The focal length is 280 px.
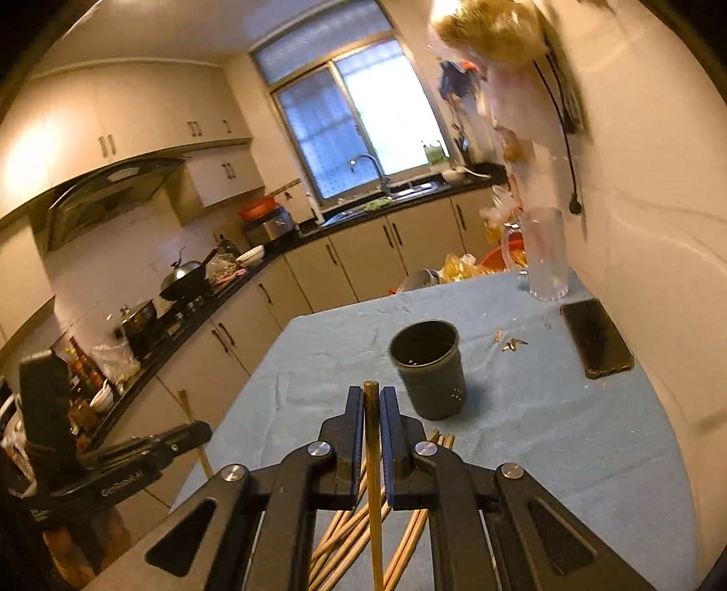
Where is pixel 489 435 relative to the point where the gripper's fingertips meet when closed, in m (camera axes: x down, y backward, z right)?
(0.093, -0.148, 0.135)

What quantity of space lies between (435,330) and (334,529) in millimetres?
260

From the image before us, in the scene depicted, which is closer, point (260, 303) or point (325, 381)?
point (325, 381)

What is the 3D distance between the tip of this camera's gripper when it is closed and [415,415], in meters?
0.241

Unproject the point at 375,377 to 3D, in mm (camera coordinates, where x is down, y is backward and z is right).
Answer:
(89, -438, 11)

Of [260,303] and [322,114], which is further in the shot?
[322,114]

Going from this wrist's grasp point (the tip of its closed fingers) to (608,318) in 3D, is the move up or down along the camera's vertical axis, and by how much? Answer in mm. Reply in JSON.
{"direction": "up", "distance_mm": 42}

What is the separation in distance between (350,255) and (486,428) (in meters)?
1.463

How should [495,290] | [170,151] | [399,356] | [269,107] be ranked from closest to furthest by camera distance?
[399,356] → [495,290] → [170,151] → [269,107]

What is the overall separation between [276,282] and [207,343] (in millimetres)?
647

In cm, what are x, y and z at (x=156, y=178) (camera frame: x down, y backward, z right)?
(-76.9, -103.1, -114.0)

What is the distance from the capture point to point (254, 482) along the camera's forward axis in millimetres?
64

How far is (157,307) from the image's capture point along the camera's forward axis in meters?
1.322

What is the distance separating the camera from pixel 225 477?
0.061 meters

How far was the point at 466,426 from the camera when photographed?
301mm

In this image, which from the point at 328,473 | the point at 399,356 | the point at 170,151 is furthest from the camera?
the point at 170,151

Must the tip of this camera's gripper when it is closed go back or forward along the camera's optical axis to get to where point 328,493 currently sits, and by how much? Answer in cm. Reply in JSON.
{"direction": "back", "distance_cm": 6.5}

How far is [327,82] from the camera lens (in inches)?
61.30

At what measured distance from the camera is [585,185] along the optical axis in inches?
17.28

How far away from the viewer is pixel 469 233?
139.3cm

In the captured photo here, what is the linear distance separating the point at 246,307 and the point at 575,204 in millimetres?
1451

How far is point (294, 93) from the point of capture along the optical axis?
64.65 inches

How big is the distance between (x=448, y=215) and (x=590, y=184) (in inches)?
38.83

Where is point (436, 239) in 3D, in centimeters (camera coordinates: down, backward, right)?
(-44.9, -145.9, 37.1)

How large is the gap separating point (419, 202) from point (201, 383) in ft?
4.493

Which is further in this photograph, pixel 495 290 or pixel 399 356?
pixel 495 290

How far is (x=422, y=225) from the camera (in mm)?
1432
